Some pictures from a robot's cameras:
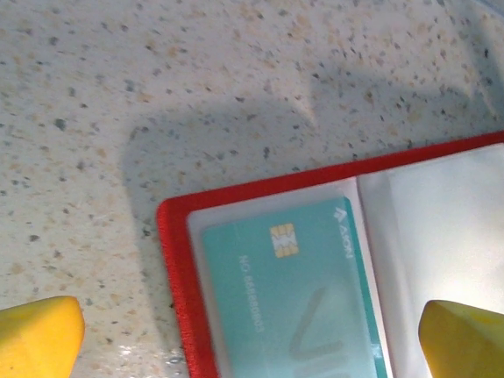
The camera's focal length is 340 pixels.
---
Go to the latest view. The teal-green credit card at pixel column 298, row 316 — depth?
11.8 centimetres
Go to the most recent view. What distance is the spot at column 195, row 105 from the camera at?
12.4 centimetres
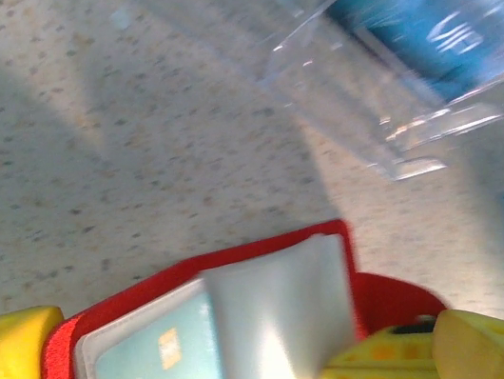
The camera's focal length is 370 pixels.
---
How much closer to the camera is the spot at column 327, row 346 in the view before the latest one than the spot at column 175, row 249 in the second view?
2.8 centimetres
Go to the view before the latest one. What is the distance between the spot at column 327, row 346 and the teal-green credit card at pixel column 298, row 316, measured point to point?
1.6 centimetres
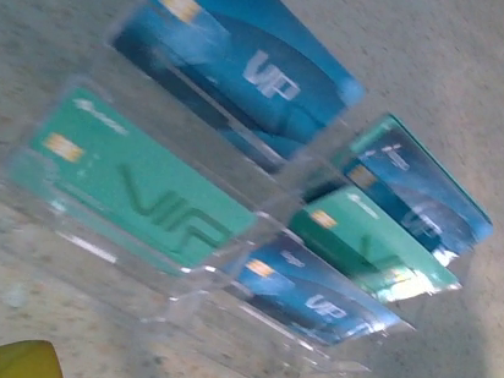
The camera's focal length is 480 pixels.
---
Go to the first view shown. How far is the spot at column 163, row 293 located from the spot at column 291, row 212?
5.4 centimetres
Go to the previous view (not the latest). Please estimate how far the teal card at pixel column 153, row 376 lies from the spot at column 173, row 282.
3.3 centimetres
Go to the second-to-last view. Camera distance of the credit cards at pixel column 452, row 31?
16.1 centimetres
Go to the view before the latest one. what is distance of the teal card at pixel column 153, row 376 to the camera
12.4 centimetres
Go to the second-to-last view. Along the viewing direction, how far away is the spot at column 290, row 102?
18.2 centimetres
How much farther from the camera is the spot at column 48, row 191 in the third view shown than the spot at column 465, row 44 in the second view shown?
2.9 centimetres
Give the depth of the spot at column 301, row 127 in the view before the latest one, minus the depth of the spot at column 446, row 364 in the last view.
-18.5 centimetres
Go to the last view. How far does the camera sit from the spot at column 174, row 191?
19.3 centimetres
